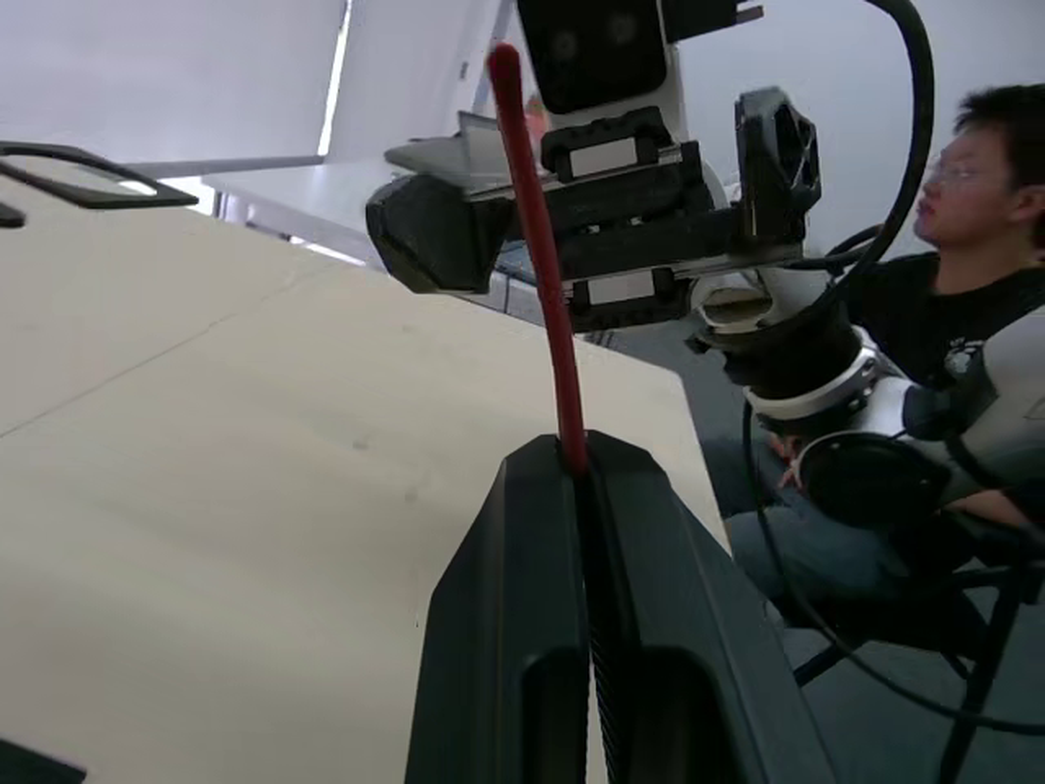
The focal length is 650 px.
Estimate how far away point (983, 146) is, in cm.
90.6
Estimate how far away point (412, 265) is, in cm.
16.3
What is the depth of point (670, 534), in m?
0.069
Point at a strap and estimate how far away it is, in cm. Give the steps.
Pixel: (539, 245)
Edge pixels: (500, 43), (582, 471)
Size in the image = √((582 - 500)² + (471 - 43)²) = 436 px
Actual size ≈ 5.0 cm
Depth = focal length · actual size / size in the image = 650 · 5.0 / 436 = 7.5 cm
